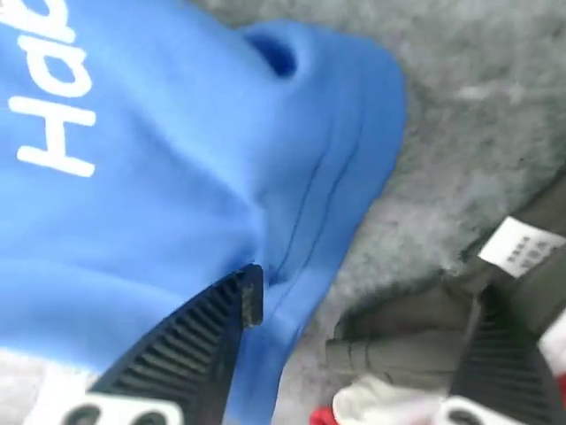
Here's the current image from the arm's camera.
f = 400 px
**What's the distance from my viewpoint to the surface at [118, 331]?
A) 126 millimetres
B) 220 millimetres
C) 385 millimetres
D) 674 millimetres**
A)

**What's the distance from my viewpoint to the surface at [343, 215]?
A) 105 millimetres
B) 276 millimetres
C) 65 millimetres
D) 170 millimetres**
A)

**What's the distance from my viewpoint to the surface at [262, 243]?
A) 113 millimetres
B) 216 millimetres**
A)

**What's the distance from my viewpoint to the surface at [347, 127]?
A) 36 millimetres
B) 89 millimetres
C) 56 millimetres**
B)

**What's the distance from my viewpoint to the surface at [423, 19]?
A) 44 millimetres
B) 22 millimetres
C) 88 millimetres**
C)

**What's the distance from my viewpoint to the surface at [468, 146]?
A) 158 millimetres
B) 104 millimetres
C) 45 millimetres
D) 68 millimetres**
B)

